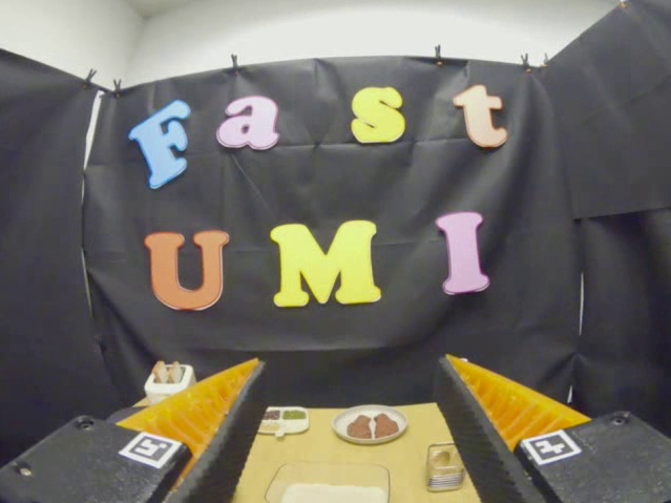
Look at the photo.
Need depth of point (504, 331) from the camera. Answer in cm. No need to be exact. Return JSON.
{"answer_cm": 106}
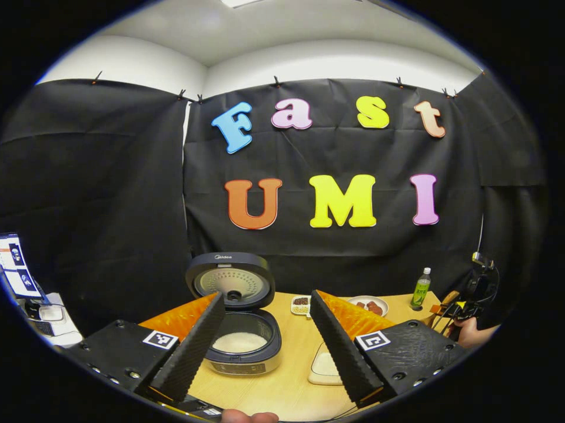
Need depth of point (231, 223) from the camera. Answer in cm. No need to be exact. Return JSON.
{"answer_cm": 102}
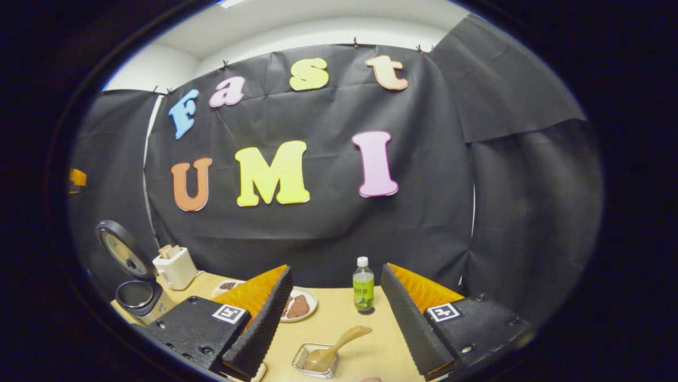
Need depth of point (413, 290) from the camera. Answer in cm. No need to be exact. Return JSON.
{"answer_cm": 9}
